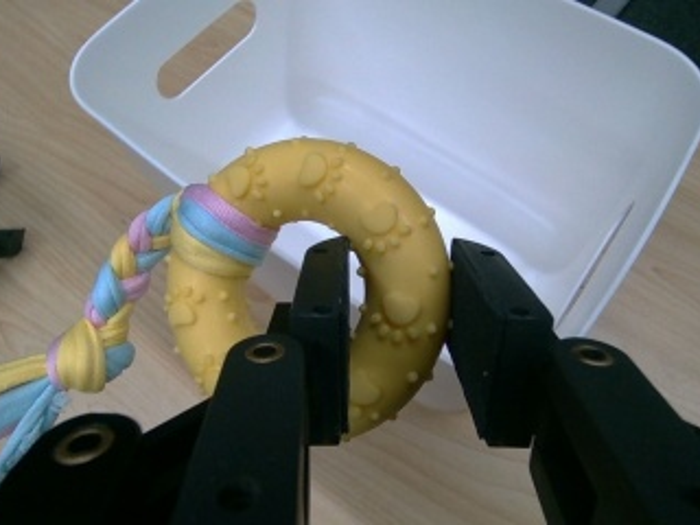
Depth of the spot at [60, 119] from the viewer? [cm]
The spot at [60, 119] sits about 41.1cm away.
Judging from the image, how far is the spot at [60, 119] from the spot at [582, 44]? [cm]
40.6cm or so.
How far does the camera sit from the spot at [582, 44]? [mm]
Depth: 231mm.
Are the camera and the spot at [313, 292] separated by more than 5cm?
yep
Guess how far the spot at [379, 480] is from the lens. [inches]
Somewhere near 10.9in.
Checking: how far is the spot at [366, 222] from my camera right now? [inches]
Roughly 3.7in from the viewpoint.
